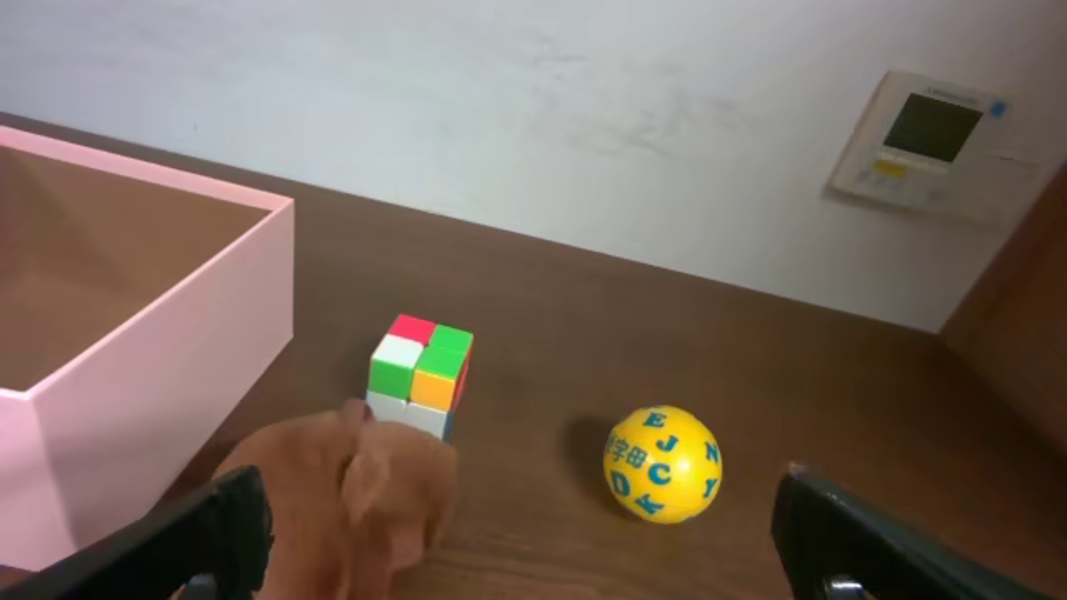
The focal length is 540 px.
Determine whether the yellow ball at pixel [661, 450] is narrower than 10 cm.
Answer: Yes.
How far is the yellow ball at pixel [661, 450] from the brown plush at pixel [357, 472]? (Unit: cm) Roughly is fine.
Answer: 15
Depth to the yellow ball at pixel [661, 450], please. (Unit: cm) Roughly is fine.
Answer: 28
